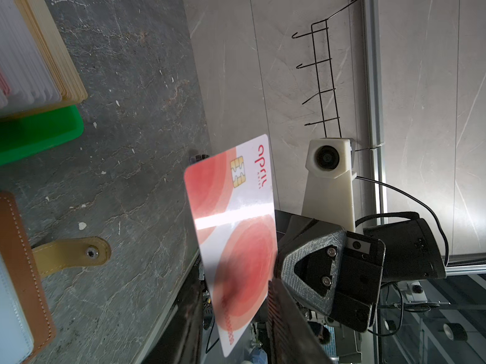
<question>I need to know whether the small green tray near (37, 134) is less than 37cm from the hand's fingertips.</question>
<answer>Yes</answer>
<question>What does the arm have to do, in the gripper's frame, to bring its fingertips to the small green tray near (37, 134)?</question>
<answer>13.1cm to the left; 4.9cm up; 7.6cm forward</answer>
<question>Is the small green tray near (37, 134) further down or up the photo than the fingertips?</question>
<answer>Up</answer>
